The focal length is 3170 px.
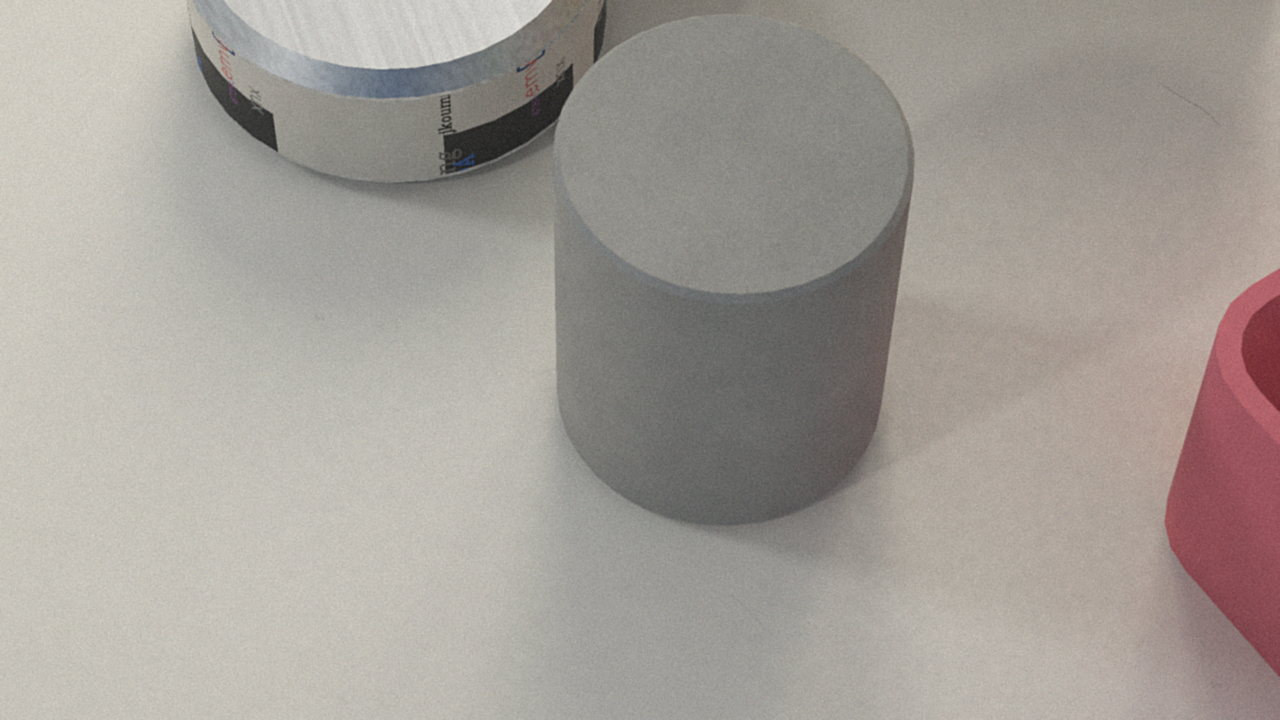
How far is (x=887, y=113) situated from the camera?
55.1 centimetres

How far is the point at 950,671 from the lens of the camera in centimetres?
57.6

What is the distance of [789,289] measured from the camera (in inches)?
20.88

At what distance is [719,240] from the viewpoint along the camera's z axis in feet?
1.76

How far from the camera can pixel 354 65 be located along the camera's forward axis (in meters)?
0.61

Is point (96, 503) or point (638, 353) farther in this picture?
point (96, 503)

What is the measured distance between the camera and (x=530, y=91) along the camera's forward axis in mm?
622

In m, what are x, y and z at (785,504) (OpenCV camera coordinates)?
(0.027, 0.027, 0.589)

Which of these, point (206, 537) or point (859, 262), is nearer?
point (859, 262)

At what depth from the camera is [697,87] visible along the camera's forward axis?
0.55m

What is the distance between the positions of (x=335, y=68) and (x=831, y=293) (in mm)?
124

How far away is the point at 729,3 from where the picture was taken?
26.05 inches

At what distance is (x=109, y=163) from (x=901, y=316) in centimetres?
16.1

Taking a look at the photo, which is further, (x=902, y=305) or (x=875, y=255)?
(x=902, y=305)

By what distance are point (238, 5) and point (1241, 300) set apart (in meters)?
0.20

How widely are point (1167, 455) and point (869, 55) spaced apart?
4.32 inches

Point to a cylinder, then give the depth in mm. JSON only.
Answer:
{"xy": [727, 264], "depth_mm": 533}

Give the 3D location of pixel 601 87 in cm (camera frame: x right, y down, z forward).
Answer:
(-0.7, -4.7, 55.3)
